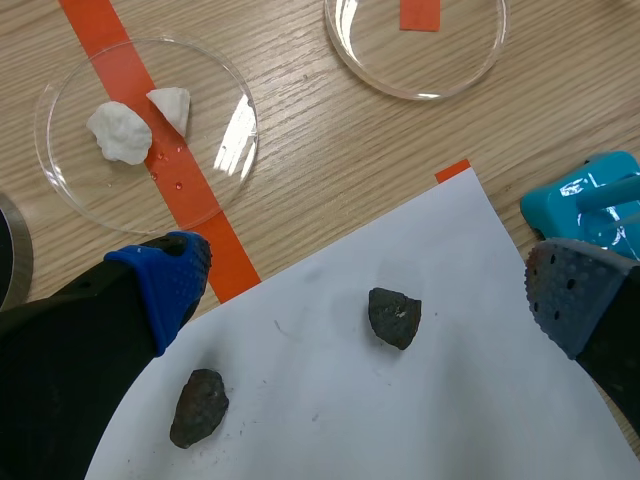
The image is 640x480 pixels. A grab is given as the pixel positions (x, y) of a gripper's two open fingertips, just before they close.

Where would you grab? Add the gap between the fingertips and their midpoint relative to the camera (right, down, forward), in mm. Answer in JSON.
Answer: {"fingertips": [[375, 368], [398, 268]], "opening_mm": 45, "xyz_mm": [28, 31, 174]}

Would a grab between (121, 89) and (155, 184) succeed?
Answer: Yes

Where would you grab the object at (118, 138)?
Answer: [[78, 94], [176, 179]]

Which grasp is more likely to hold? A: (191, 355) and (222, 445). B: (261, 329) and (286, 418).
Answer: A

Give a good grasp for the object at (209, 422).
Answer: [[155, 395], [252, 417]]

